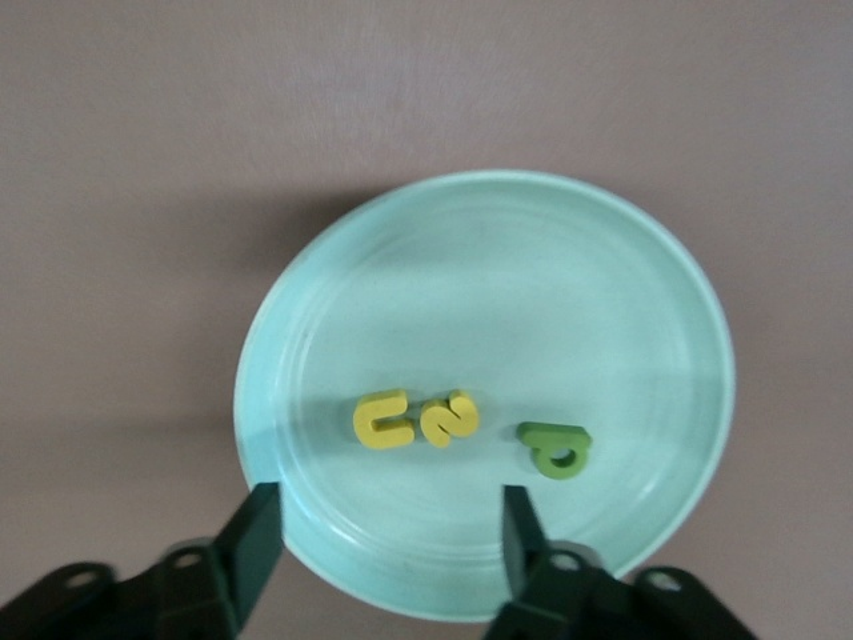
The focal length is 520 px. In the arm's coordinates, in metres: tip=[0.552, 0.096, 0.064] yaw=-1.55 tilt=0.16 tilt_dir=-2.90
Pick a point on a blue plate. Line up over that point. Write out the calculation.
Blue plate: at (523, 290)
Where the gripper would land: (397, 425)
Offset right in the picture ≈ 0.053 m
Offset up in the picture ≈ 0.056 m
Picture right, in the arm's axes = (cos(yaw), sin(yaw)) = (cos(-1.55), sin(-1.55)) = (0.021, -1.000)
Picture up, in the arm's axes = (-sin(yaw), cos(yaw)) = (1.000, 0.021)
Move = offset right × picture right + offset up × picture up = 0.053 × (0.021, -1.000) + 0.056 × (1.000, 0.021) = (0.057, -0.052) m
New position = tip + move = (0.552, 0.096) + (0.057, -0.052) = (0.609, 0.044) m
Distance to move = √(0.057² + (-0.052)²) = 0.077 m
Already lined up (within 0.02 m)? 0.077 ≥ 0.02, so no
